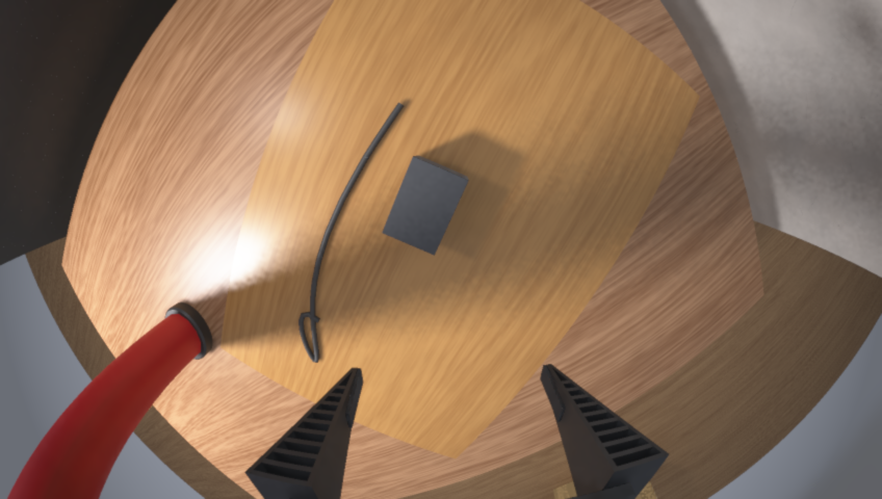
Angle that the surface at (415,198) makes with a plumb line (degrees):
90 degrees
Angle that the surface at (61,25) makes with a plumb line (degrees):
0 degrees
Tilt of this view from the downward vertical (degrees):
18 degrees
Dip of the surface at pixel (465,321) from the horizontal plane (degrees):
0 degrees
